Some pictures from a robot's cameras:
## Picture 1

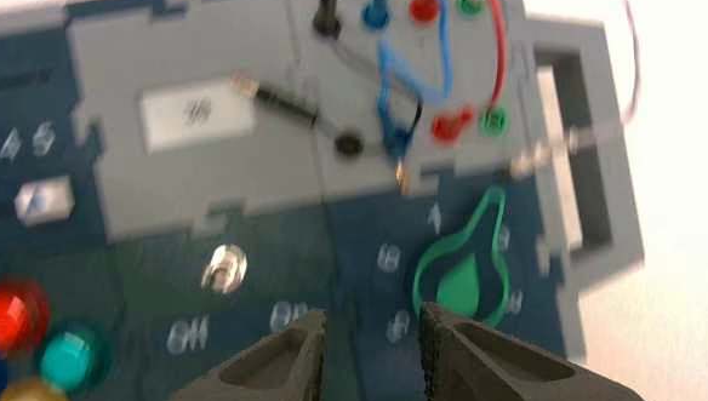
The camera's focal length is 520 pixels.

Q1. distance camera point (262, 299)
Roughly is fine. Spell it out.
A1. twenty-three centimetres

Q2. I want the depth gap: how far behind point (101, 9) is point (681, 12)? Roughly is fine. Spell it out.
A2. twelve centimetres

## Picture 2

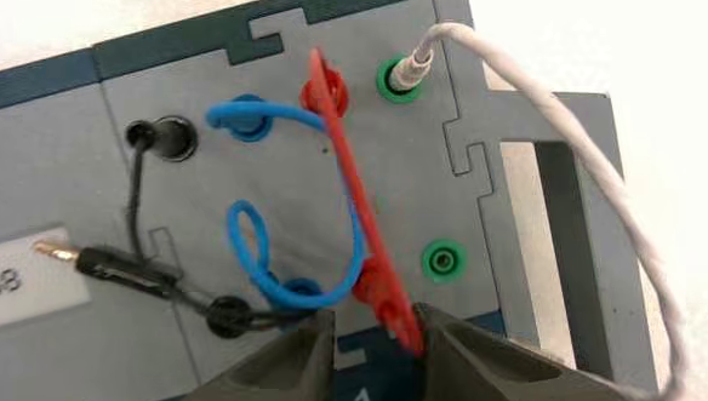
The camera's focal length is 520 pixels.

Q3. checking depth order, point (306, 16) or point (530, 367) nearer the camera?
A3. point (530, 367)

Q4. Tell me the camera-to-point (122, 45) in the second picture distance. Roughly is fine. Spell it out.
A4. fifteen centimetres

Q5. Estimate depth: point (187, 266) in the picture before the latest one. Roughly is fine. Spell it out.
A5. twenty-three centimetres

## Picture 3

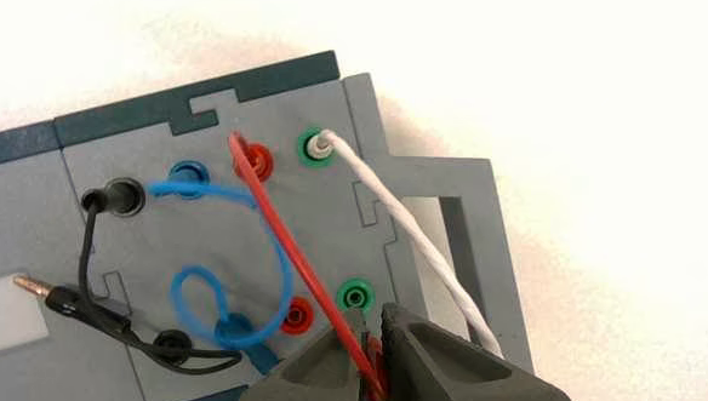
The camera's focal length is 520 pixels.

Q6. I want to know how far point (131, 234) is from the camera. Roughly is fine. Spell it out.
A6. eighteen centimetres

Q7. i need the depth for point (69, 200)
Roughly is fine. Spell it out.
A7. eighteen centimetres

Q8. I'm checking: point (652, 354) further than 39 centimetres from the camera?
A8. no

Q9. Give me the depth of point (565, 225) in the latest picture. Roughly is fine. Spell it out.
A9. thirty centimetres

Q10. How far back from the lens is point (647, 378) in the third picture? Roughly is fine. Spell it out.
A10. thirty-one centimetres

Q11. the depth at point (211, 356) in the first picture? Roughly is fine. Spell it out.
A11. twenty-three centimetres

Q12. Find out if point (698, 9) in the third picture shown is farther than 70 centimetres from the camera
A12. no

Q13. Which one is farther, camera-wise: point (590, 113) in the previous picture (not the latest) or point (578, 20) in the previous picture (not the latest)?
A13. point (578, 20) in the previous picture (not the latest)

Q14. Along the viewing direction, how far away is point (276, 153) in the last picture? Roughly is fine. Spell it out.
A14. nineteen centimetres

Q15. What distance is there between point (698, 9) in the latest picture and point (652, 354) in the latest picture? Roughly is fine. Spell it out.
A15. twenty centimetres

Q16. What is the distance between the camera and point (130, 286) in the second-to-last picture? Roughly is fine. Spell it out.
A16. fifteen centimetres

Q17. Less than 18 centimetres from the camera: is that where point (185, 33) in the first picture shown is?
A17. no

